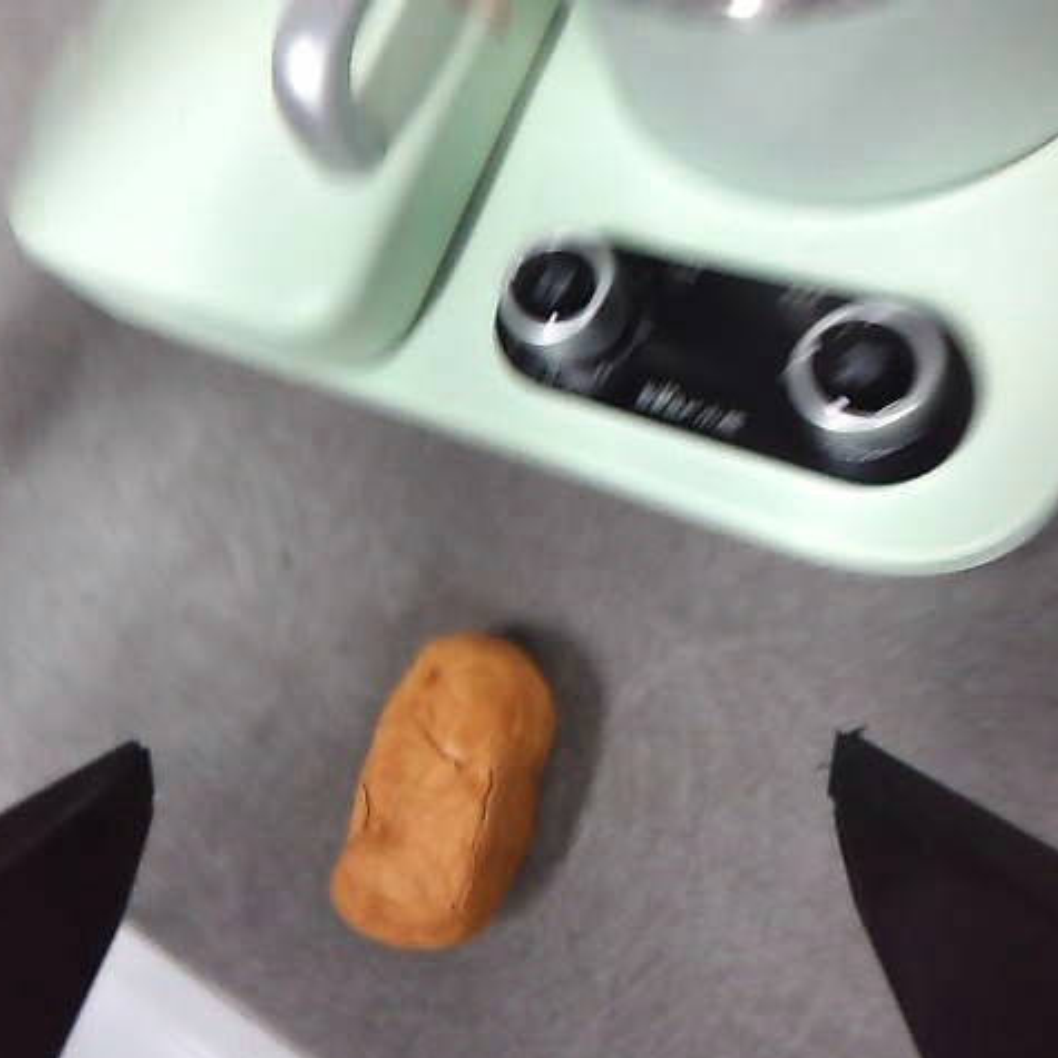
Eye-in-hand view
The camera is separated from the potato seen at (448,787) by 28.3 centimeters.
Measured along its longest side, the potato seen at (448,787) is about 9.2 centimeters.
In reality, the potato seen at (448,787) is 5.6 centimeters wide.
